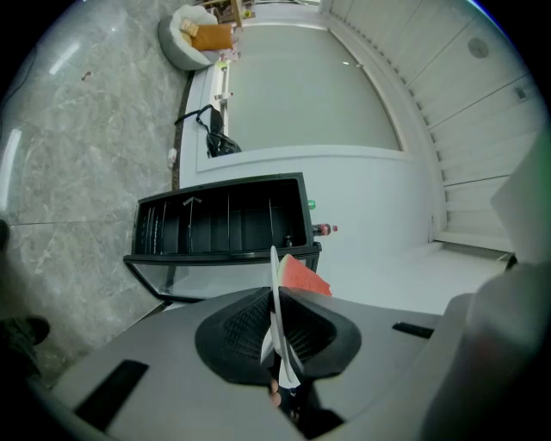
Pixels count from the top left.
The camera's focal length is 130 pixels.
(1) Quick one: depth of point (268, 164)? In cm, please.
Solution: roughly 101.7 centimetres
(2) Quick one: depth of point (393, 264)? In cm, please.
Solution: roughly 88.0 centimetres
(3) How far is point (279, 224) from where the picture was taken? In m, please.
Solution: roughly 0.838 metres
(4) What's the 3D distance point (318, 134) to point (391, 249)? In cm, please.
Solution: roughly 127.0 centimetres
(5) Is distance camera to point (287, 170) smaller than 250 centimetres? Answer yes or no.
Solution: yes
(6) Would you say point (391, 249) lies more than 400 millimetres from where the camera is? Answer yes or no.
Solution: yes
